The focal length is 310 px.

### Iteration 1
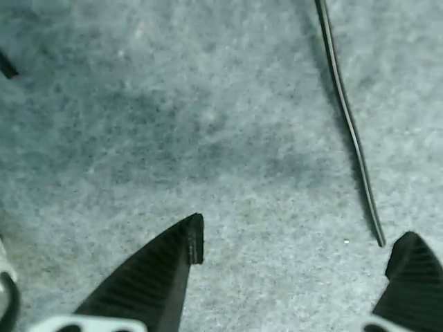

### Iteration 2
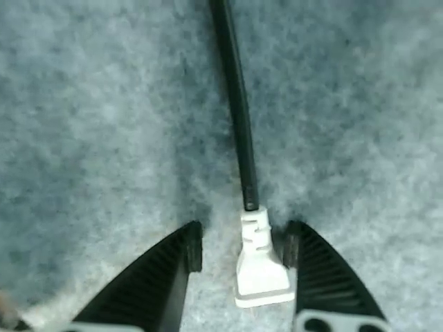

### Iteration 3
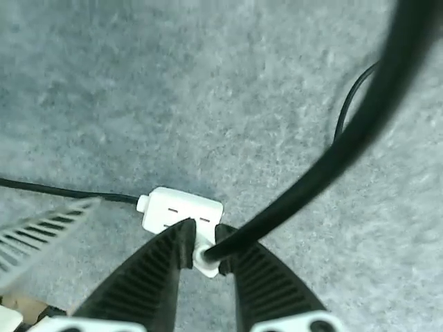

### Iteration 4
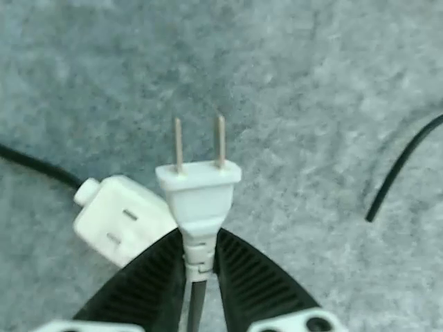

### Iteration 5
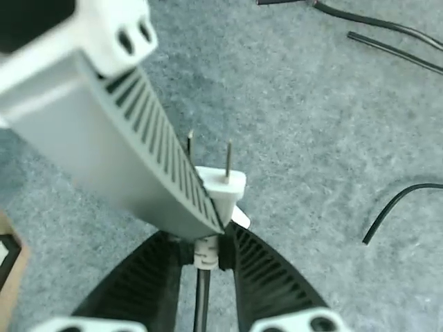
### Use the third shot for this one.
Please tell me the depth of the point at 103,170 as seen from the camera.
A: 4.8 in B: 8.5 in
B

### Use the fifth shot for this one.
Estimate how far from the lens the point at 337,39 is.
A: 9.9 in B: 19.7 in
A

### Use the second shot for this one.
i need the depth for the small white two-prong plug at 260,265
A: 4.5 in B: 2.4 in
A

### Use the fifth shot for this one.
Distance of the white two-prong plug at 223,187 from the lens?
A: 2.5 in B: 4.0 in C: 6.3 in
B

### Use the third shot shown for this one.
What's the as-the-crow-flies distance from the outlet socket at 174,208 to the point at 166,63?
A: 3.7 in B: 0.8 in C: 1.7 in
A

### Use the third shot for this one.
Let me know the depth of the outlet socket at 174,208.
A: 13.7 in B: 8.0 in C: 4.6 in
B

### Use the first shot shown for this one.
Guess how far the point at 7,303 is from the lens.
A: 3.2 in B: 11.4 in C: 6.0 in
C

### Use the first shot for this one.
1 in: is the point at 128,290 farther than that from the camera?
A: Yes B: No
A

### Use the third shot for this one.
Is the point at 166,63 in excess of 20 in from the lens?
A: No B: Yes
A

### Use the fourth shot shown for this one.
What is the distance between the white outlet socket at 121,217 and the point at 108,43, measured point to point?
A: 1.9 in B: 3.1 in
B

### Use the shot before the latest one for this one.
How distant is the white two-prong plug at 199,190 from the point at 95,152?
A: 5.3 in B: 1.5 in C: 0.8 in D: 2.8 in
D

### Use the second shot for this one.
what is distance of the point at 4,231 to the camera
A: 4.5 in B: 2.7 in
A

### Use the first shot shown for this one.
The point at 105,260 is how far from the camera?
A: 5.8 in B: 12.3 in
A

